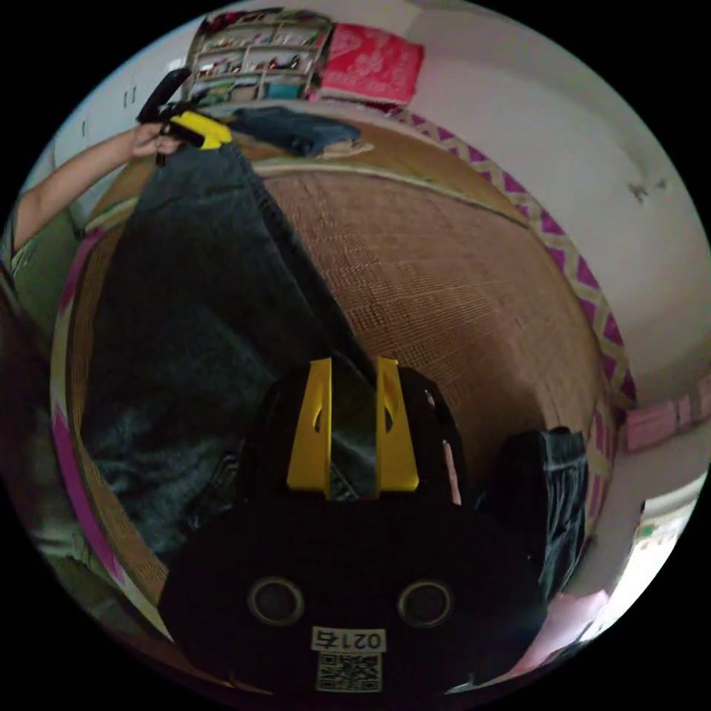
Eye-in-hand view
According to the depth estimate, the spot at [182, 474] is 14.2 cm from the camera.
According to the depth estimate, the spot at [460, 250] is 41.6 cm from the camera.
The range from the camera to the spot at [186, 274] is 19.8 cm.
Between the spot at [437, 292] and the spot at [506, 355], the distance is 18.8 cm.
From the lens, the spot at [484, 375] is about 30.6 cm away.
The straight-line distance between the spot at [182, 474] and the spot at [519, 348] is 59.0 cm.
